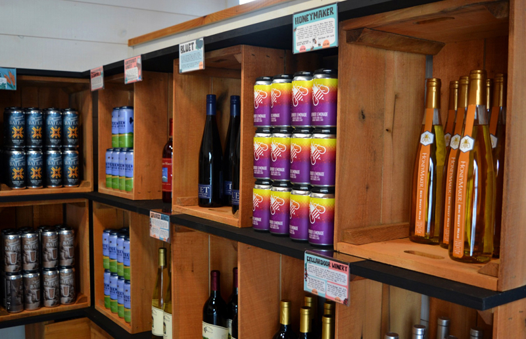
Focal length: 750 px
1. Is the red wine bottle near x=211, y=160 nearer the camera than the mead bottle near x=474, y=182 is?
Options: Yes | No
No
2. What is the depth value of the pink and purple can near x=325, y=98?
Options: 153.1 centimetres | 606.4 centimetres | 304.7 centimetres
153.1 centimetres
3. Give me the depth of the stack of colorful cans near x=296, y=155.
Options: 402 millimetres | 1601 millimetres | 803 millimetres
1601 millimetres
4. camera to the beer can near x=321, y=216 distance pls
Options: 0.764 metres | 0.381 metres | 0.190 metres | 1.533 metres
1.533 metres
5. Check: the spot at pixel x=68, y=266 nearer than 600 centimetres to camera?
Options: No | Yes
Yes
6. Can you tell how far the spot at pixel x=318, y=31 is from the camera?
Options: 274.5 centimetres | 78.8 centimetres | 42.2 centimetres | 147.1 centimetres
147.1 centimetres
